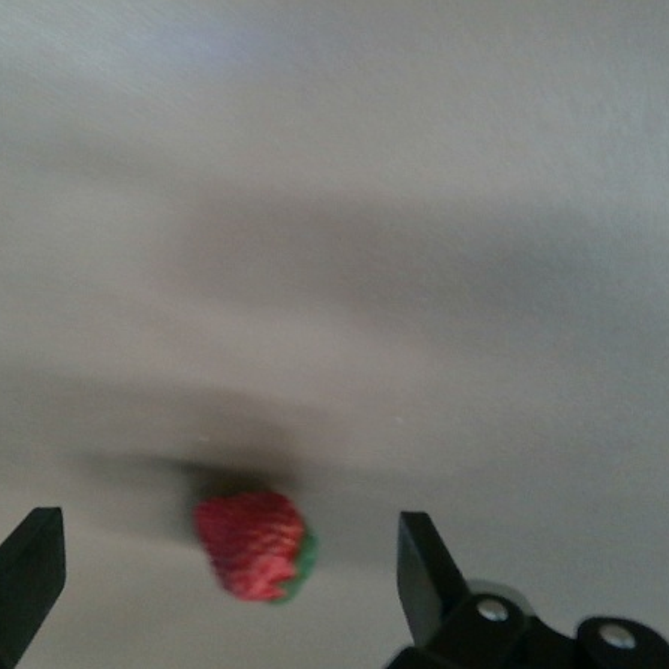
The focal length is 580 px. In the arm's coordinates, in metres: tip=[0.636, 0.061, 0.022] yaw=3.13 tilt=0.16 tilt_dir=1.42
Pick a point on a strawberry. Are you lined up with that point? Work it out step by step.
Strawberry: pixel (259, 542)
Spot straight below the gripper: (241, 485)
Gap right in the picture ≈ 0.006 m
Gap up in the picture ≈ -0.009 m
Picture right, in the arm's axes = (cos(yaw), sin(yaw)) = (cos(3.13), sin(3.13)) = (-1.000, 0.012)
Picture up, in the arm's axes = (-sin(yaw), cos(yaw)) = (-0.012, -1.000)
Move = gap right × picture right + gap up × picture up = 0.006 × (-1.000, 0.012) + (-0.009) × (-0.012, -1.000) = (-0.006, 0.009) m
Goal = tip + move = (0.636, 0.061) + (-0.006, 0.009) = (0.630, 0.070) m
Length of the move = √((-0.006)² + 0.009²) = 0.011 m
Lined up (within 0.02 m)? 0.011 < 0.02, so yes
